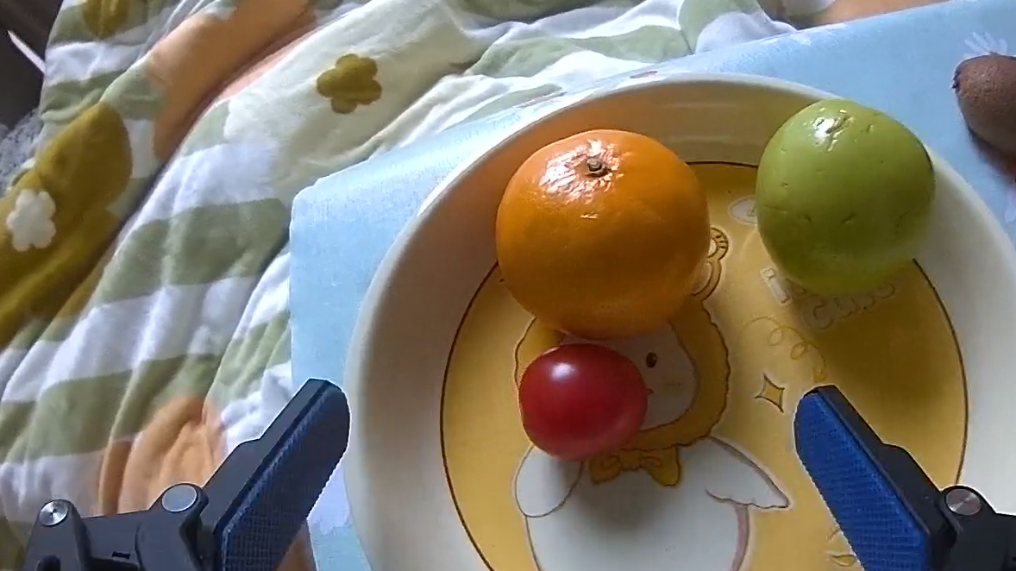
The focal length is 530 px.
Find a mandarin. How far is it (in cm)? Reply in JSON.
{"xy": [604, 230], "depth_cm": 12.3}
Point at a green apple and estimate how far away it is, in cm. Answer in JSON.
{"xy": [843, 183], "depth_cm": 12.0}
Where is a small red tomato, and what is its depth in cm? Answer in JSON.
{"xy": [585, 398], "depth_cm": 12.4}
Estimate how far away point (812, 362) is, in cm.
14.3
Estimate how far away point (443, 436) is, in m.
0.14
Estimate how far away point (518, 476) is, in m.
0.14
